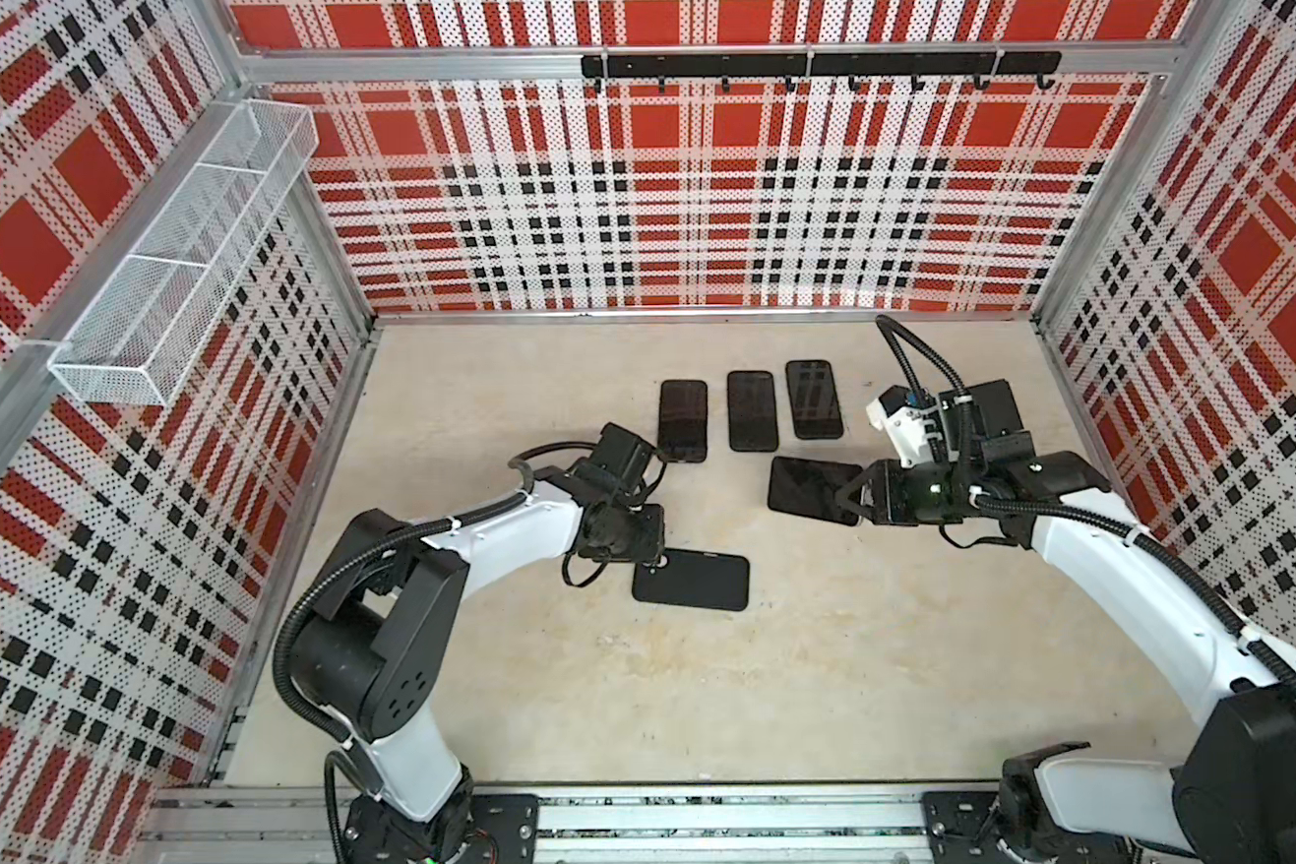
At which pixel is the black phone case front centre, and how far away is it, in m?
(753, 418), 1.103 m
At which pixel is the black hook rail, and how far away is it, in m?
(595, 69), 0.895 m
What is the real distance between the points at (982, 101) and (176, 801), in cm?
129.3
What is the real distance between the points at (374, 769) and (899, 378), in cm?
59.2
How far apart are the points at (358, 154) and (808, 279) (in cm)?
73.6
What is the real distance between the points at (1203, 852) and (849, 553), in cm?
51.9
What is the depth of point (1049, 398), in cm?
113.0
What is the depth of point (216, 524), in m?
0.885
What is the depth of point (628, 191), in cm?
109.9
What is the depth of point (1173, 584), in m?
0.488
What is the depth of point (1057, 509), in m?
0.559
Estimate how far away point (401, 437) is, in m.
1.080
